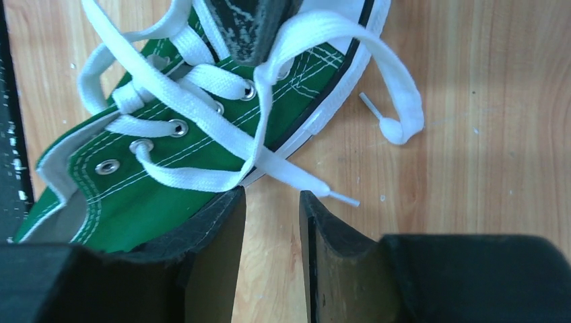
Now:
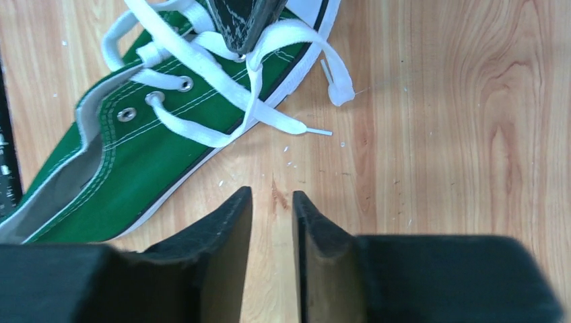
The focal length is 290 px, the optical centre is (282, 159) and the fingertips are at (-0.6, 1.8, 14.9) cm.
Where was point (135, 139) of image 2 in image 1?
[122, 190]
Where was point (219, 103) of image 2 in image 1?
[220, 149]
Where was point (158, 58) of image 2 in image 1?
[138, 102]
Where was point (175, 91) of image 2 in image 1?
[166, 137]
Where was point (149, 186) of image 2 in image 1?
[143, 239]
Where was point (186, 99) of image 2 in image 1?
[181, 146]
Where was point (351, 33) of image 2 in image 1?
[402, 54]
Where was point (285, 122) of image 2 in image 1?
[302, 180]
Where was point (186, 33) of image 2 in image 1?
[176, 66]
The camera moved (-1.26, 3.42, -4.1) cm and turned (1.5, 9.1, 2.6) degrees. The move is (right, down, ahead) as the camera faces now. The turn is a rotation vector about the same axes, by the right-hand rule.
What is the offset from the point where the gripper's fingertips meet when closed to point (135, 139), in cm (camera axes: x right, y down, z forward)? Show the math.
Same point in image 1: (122, 190)
Lens distortion: small
With the camera's turn undone = (122, 190) rotated by (-1.5, -9.1, -2.6) degrees = (57, 211)
Shift in x = 57 - 135 = -78 px
Pixels from centre = 57 - 282 = -225 px
Depth = (focal length * move right - pixels from centre * move ahead) / shift = (290 * (-1.26) - (-225) * (-4.1)) / (-78) = (-365.4 - 922.5) / (-78) = -1287.9 / (-78) = 16.5 cm
Right of the camera = (x - centre x) * depth / focal length = (135 - 282) * 16.5 / 290 = -8.4 cm
Down from the camera = (y - centre y) * depth / focal length = (139 - 159) * 16.5 / 290 = -1.1 cm
From the fingertips = (right, down, depth) - fingertips = (-8.4, -1.1, 16.5) - (-0.6, 1.8, 14.9) = (-7.8, -2.9, 1.6) cm
If I closed now, would that point be between the fingertips? no
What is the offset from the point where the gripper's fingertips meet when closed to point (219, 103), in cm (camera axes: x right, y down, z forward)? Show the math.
Same point in image 1: (220, 149)
Lens distortion: small
With the camera's turn undone = (220, 149) rotated by (-1.5, -9.1, -2.6) degrees = (170, 160)
Shift in y = 160 - 103 = 57 px
Pixels from centre = 160 - 159 = 1 px
Depth = (focal length * move down - pixels from centre * move ahead) / shift = (290 * 3.42 - 1 * (-4.1)) / 57 = (991.8 - (-4.1)) / 57 = 995.9 / 57 = 17.5 cm
Right of the camera = (x - centre x) * depth / focal length = (219 - 282) * 17.5 / 290 = -3.8 cm
Down from the camera = (y - centre y) * depth / focal length = (103 - 159) * 17.5 / 290 = -3.4 cm
From the fingertips = (right, down, depth) - fingertips = (-3.8, -3.4, 17.5) - (-0.6, 1.8, 14.9) = (-3.2, -5.2, 2.6) cm
If I closed now, would that point be between the fingertips? no
